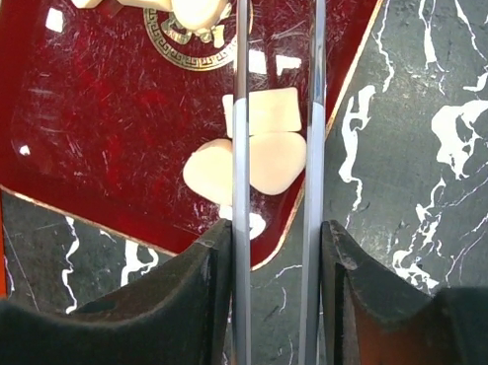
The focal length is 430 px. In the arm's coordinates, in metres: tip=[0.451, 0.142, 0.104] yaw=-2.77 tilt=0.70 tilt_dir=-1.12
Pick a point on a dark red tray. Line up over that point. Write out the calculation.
Dark red tray: at (99, 108)
Where the gripper would land: (289, 190)
Error right in the image ≈ -0.102 m
Error up in the image ≈ 0.041 m
Image right, in the arm's axes = (cos(yaw), sin(yaw)) = (cos(-2.77), sin(-2.77)) = (-0.932, -0.363)
Image up, in the arm's axes = (-sin(yaw), cos(yaw)) = (0.363, -0.932)
Move = error right * image right + error up * image up = -0.102 * (-0.932, -0.363) + 0.041 * (0.363, -0.932) = (0.110, -0.001) m
New position = tip + move = (0.451, 0.142) + (0.110, -0.001) = (0.561, 0.141) m
Distance to move = sqrt(0.110^2 + (-0.001)^2) = 0.110 m
Lined up to begin with (within 0.02 m)? 0.110 >= 0.02, so no
